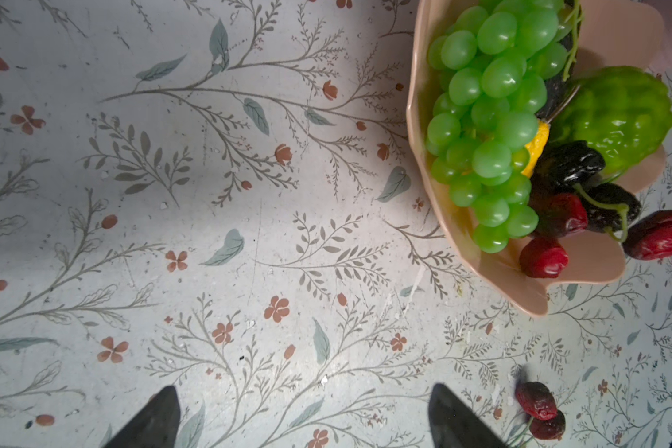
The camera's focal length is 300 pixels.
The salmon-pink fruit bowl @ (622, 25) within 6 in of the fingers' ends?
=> No.
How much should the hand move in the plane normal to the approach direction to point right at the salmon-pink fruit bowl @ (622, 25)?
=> Right by 9.7 in, up by 4.6 in.
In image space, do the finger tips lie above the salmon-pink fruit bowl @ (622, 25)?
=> No.
